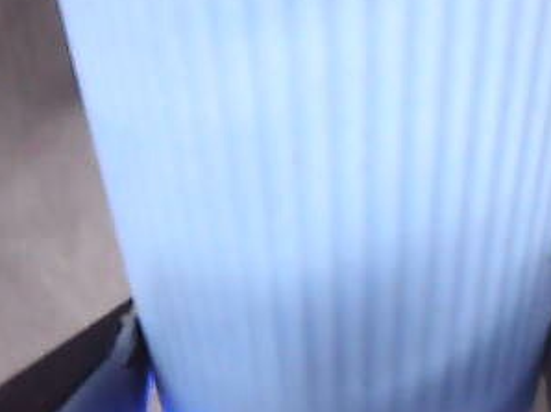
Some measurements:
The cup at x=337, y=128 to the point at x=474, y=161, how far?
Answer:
15 mm.
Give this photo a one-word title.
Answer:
Ridges
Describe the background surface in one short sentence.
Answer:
The background is a plain, blurry, greyish-brown surface.
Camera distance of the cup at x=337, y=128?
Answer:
77 mm.
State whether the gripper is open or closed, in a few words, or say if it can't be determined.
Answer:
Can't tell from this view
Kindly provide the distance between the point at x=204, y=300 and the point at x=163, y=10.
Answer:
34 mm.
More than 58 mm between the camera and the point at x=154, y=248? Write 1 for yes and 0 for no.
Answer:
1
